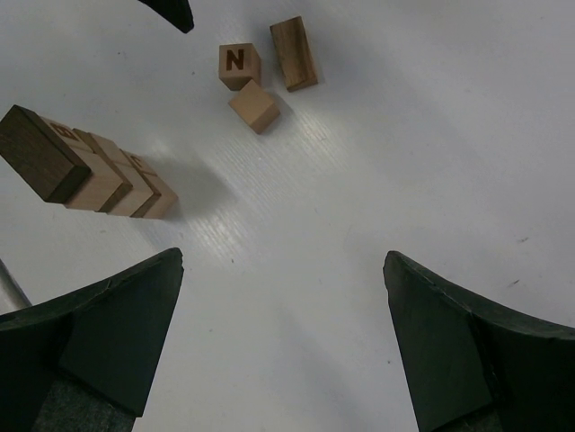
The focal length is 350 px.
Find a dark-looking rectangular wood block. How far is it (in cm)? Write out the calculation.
Location: (48, 166)
Edges: (19, 174), (57, 136)
Size in the image = √((57 − 19)² + (174 − 136)²) = 54 px
Real size ≈ 3.2 cm
Depth = focal length × real size / size in the image = 350 × 3.2 / 54 = 20.7 cm
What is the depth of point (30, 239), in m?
0.36
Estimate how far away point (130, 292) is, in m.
0.10
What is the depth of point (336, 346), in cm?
31.0
